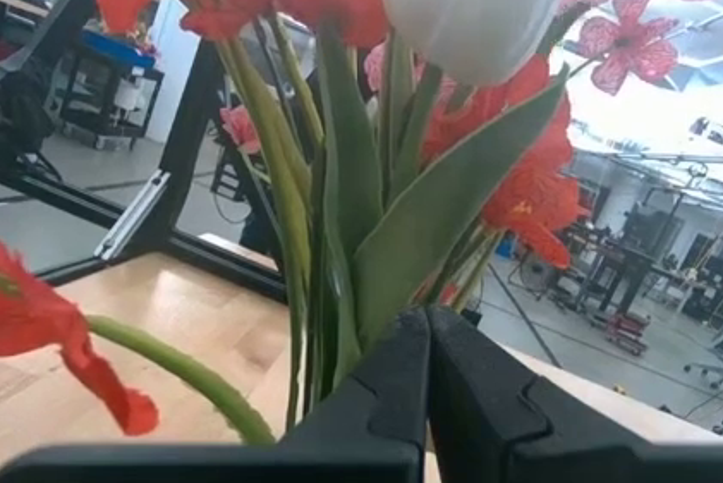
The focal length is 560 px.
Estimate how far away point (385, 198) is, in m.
0.13
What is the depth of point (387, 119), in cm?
12.4
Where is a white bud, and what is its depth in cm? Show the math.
Position in the image: (479, 6)
Opposite edges: (387, 15), (553, 15)
Apparent size = 553 - 387 = 166 px
True size: about 3.1 cm
Distance from the camera = focal length * true size / apparent size = 560 * 3.1 / 166 = 10.5 cm
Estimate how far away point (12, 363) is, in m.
0.41
